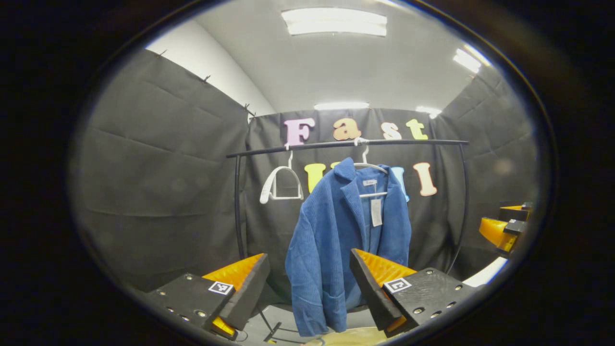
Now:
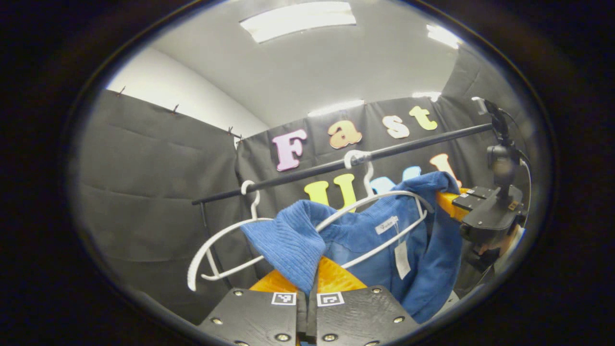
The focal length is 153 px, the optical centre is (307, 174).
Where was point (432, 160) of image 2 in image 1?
[415, 166]
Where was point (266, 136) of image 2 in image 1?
[279, 118]
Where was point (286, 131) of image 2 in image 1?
[297, 117]
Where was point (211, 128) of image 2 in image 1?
[232, 101]
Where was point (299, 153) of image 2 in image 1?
[305, 137]
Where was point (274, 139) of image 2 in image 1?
[285, 122]
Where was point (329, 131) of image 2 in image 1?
[335, 124]
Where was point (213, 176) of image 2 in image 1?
[226, 143]
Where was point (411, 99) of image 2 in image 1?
[412, 112]
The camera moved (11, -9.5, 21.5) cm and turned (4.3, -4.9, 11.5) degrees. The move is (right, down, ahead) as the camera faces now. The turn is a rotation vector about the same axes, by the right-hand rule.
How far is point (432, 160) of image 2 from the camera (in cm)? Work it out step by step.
Match in image 1: (415, 166)
Lens distortion: too large to triangulate
Estimated depth ≈ 86.1 cm
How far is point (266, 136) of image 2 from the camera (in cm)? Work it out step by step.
Match in image 1: (279, 118)
Lens distortion: too large to triangulate
Estimated depth ≈ 142.7 cm
